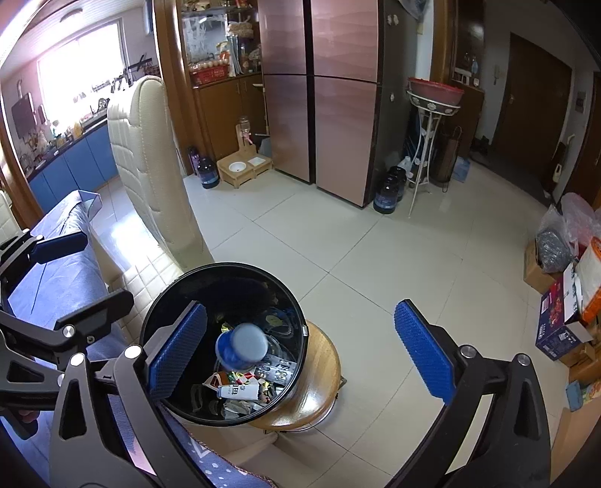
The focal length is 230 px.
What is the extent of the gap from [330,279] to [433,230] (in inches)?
29.95

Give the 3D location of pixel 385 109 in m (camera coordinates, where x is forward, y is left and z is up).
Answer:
(1.020, -0.450, 0.695)

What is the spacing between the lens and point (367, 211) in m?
1.431

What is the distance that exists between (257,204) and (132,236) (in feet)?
3.362

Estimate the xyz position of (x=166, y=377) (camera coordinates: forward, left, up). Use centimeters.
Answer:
(6.4, 4.9, -5.1)

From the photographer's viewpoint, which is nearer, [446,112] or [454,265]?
[446,112]

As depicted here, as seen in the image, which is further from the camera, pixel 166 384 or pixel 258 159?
pixel 258 159

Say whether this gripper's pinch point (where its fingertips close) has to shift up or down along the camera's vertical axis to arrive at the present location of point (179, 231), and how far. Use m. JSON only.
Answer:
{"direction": "up", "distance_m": 0.050}

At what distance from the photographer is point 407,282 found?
3.442 ft

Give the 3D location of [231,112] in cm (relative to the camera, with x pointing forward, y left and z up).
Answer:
(154.1, 52.8, 99.7)

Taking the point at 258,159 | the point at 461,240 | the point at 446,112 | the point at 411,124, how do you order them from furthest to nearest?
the point at 258,159
the point at 411,124
the point at 461,240
the point at 446,112

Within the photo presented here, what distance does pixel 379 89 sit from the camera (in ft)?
2.924

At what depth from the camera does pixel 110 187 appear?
6.708 feet

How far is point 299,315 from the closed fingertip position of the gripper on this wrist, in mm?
135

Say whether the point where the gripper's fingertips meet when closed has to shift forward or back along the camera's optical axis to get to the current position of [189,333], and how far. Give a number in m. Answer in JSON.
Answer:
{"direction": "back", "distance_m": 0.042}

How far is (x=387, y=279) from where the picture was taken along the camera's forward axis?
3.496ft

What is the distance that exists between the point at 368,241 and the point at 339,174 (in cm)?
45.9

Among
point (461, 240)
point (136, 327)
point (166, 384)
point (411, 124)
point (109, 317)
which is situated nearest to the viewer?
point (166, 384)

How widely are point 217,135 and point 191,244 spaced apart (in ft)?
5.031

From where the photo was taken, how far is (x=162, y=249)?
0.664 metres

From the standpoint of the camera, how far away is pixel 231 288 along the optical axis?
0.337m

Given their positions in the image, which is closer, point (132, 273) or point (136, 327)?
point (136, 327)

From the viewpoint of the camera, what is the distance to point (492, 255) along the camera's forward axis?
1114 millimetres

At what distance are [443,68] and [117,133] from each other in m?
1.713

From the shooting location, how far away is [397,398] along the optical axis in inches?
26.89

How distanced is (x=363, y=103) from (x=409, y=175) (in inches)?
26.55

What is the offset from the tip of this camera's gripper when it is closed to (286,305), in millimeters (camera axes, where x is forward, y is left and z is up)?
(157, 18, -45)
